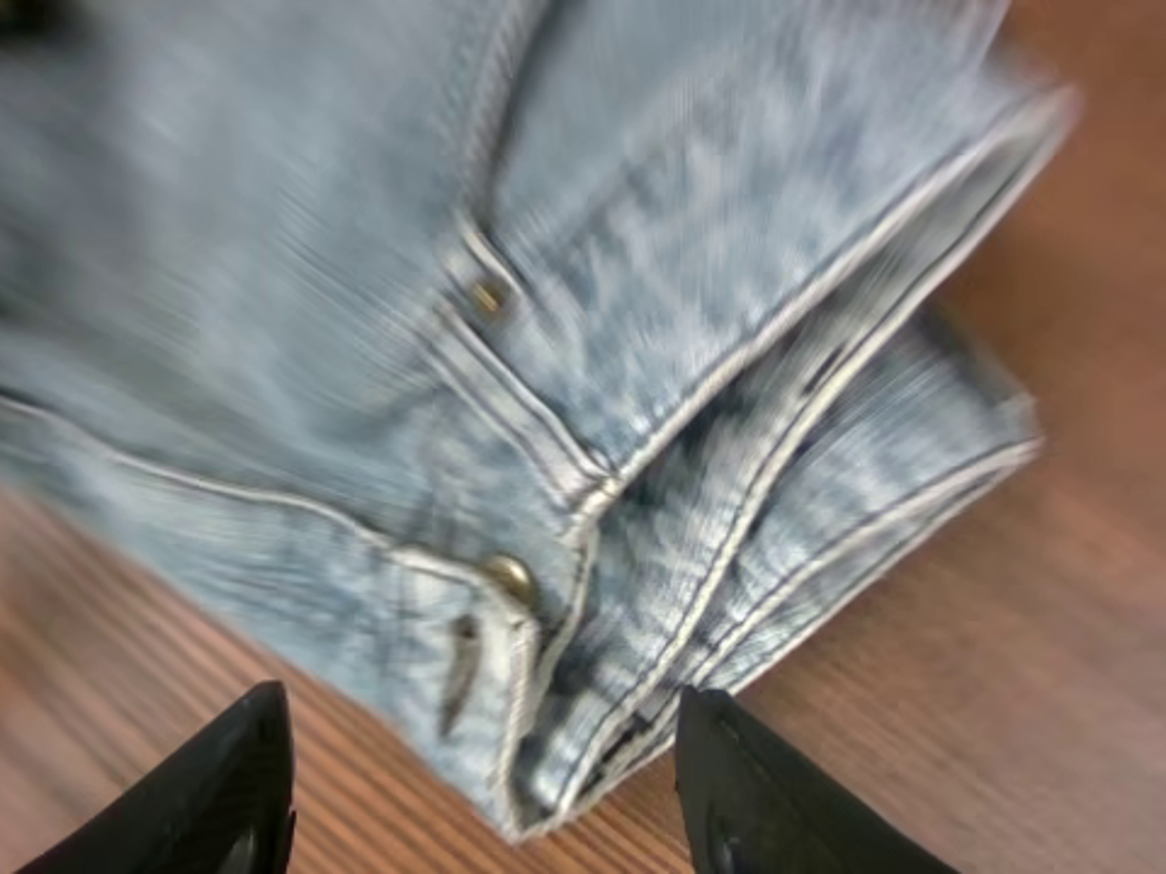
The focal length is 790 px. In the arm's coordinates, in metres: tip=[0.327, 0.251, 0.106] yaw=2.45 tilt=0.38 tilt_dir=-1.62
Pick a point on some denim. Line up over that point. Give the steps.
Denim: at (231, 185)
Going straight down, the gripper lands at: (612, 507)
Offset right in the picture ≈ -0.116 m
Offset up in the picture ≈ 0.091 m
Picture right, in the arm's axes = (cos(yaw), sin(yaw)) = (cos(2.45), sin(2.45)) = (-0.770, 0.638)
Picture up, in the arm's axes = (-sin(yaw), cos(yaw)) = (-0.638, -0.770)
Move = offset right · picture right + offset up · picture up = -0.116 · (-0.770, 0.638) + 0.091 · (-0.638, -0.770) = (0.031, -0.144) m
Target = tip + move = (0.327, 0.251) + (0.031, -0.144) = (0.358, 0.107) m
Distance to move = √(0.031² + (-0.144)²) = 0.147 m
Lined up already (within 0.02 m)? 0.147 ≥ 0.02, so no
